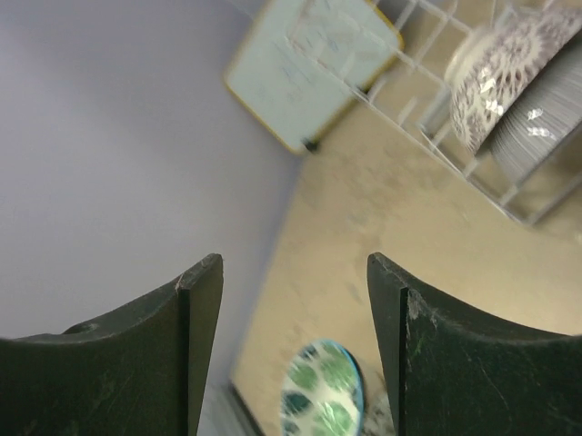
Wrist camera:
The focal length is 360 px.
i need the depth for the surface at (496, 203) 0.315 meters, roughly.
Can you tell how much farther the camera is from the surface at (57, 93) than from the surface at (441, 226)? The gap is 0.208 meters.
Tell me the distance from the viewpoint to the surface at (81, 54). Roughly 0.587 meters from the viewpoint.
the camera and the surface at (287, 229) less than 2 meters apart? yep
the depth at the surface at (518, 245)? Looks like 0.299 meters.
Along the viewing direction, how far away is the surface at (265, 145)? The depth is 0.758 meters.
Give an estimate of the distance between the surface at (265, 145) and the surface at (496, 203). Roughly 0.527 meters in a straight line.
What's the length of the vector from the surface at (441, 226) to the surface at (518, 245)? Around 0.081 meters.
